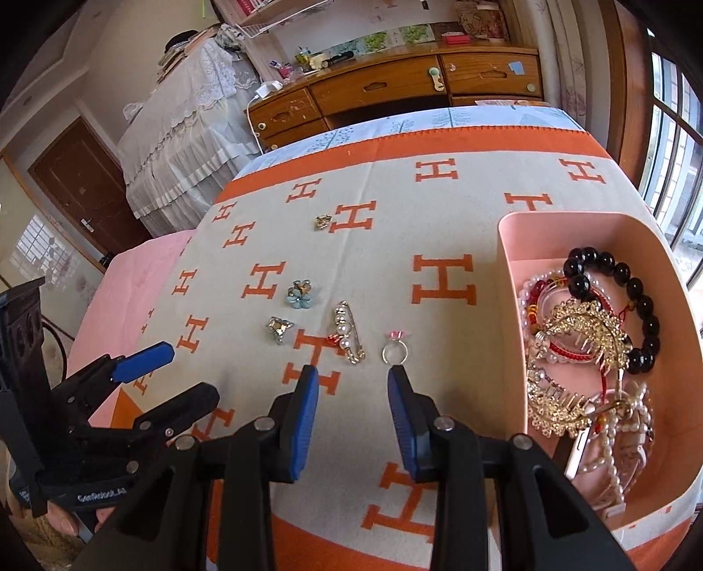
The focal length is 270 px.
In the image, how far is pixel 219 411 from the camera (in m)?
0.20

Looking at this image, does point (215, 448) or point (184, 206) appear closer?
point (215, 448)

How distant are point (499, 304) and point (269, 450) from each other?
0.16 meters

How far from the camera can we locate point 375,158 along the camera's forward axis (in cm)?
31.7

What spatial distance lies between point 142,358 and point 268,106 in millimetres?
1135

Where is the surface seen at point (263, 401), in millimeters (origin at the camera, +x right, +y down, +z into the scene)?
(-68, 76, 187)

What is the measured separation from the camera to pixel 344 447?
5.86 inches

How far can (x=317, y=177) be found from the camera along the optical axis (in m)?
0.34

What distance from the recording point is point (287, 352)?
0.20 meters

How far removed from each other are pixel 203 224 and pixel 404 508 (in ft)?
1.66

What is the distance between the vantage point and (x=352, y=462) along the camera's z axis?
142 millimetres

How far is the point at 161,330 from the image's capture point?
302 millimetres

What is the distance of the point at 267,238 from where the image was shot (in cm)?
30.4

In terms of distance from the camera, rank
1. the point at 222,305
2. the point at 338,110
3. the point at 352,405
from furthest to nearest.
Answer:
the point at 338,110 → the point at 222,305 → the point at 352,405

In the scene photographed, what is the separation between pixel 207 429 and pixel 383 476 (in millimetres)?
157

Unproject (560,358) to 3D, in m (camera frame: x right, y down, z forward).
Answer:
(0.118, 0.032, 0.117)

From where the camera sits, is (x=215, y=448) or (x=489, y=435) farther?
(x=489, y=435)

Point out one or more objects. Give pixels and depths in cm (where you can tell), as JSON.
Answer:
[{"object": "black bead bracelet", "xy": [633, 302]}, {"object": "blanket", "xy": [439, 211], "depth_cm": 22.4}, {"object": "pink box", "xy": [509, 272], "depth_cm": 11.7}, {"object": "silver ring", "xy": [394, 351]}, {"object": "pearl pin", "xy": [345, 330], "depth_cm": 19.3}]
